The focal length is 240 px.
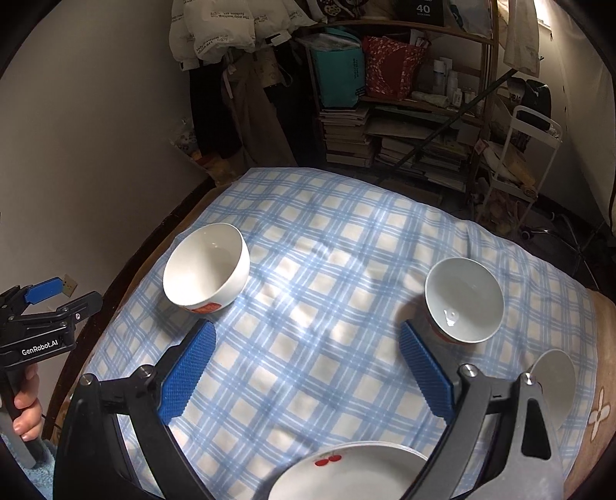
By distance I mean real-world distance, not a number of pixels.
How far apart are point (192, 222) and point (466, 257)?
0.583m

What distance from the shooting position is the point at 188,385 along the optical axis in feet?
0.248

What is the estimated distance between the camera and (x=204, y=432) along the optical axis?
0.222 meters

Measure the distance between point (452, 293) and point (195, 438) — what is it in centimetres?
39.1

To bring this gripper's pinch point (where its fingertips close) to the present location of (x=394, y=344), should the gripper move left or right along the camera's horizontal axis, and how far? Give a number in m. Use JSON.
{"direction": "right", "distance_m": 0.101}

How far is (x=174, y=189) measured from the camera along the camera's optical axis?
1.066m

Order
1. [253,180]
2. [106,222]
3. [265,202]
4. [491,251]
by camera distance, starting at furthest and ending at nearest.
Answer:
[106,222] > [253,180] > [265,202] > [491,251]

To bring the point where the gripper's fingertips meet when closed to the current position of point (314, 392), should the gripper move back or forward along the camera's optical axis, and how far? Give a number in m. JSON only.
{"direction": "forward", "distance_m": 0.108}

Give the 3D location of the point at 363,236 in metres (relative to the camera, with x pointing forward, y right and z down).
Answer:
(0.357, 0.086, -0.028)

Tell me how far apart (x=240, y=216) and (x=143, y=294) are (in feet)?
0.814

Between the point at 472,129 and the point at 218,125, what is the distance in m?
1.029

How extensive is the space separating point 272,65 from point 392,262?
0.923m

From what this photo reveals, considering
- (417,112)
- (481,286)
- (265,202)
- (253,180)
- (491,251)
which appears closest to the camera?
(481,286)

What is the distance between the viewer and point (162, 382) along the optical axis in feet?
0.199

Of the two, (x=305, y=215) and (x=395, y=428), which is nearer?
(x=395, y=428)

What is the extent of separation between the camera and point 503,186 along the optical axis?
0.559 meters

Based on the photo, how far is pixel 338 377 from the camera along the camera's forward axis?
0.790ft

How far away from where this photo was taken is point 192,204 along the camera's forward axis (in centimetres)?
117.9

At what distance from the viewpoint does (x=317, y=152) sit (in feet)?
3.425

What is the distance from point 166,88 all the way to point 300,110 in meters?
0.659

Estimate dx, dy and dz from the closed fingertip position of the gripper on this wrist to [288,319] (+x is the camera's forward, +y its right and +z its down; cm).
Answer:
(16.4, -2.5, 4.5)

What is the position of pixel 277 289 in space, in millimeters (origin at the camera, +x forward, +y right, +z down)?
(320, -41, 47)

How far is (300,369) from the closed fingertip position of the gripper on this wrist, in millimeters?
164

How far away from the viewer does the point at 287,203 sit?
0.429 m

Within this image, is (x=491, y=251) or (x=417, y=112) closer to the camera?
(x=491, y=251)

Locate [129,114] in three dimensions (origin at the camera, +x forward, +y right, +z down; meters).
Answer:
(0.676, -0.773, -0.614)

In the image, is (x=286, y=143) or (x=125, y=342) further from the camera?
(x=286, y=143)
